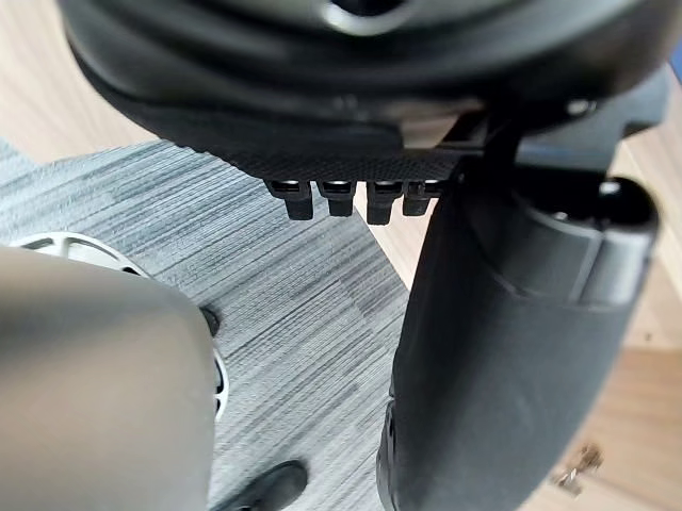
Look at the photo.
**For the log: distance between point (90, 418) and point (305, 441)? In cm, please. Round it. Just the number.**
61

**Work out how far point (167, 312) is from the camera's viewpoint. In cm, please. Round it. Just the number.**
14

**What's the distance from my viewpoint to point (305, 441)? In cm, please. Round it. Just the number.**
61

**Give the depth of point (115, 294) relative to the camera. In cm, please. Round it. Just the number.**
10

**What's the as-the-crow-flies distance from point (236, 251) to point (167, 312)? In cm, please. Round it. Just the number.**
49

**I want the one farther from the camera, point (236, 251) or point (90, 418).**
point (236, 251)

